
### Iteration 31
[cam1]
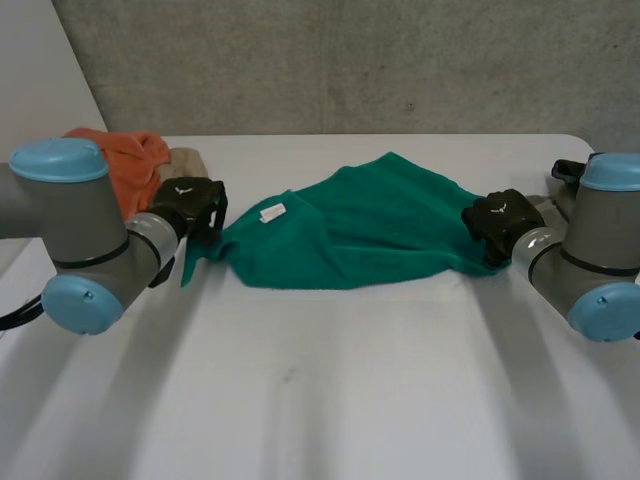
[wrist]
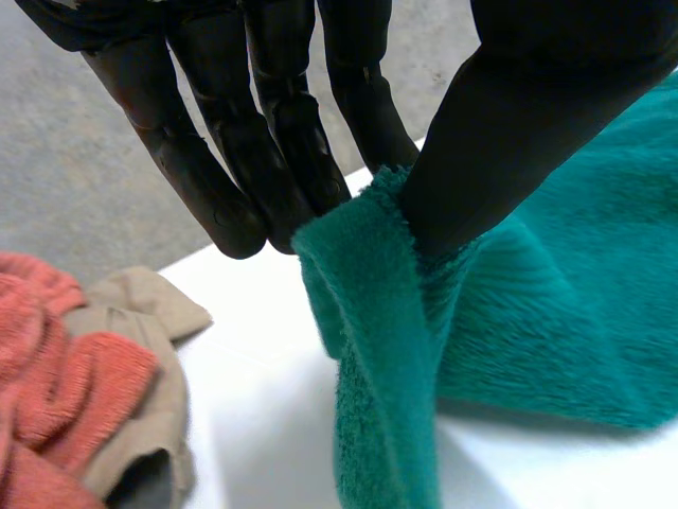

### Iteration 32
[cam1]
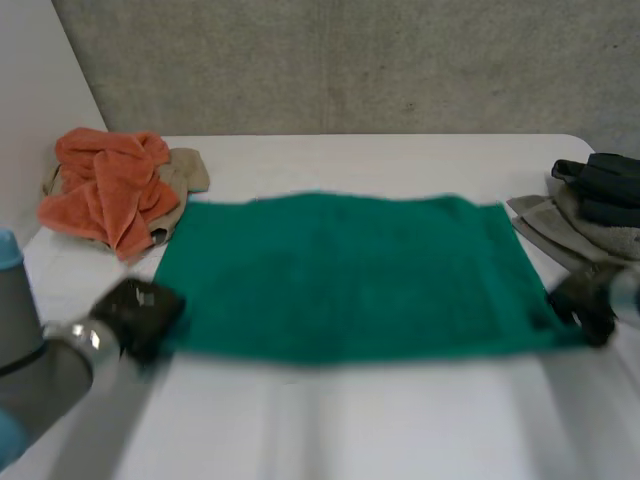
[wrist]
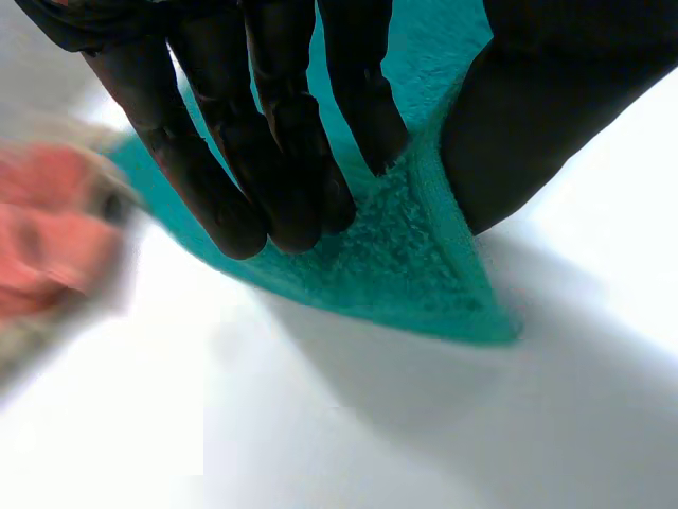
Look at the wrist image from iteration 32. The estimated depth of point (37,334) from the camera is 10 inches.
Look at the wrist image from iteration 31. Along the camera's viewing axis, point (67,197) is 20 inches out.
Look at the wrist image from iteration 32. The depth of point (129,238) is 11 inches.
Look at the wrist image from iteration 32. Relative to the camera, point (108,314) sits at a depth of 10 inches.
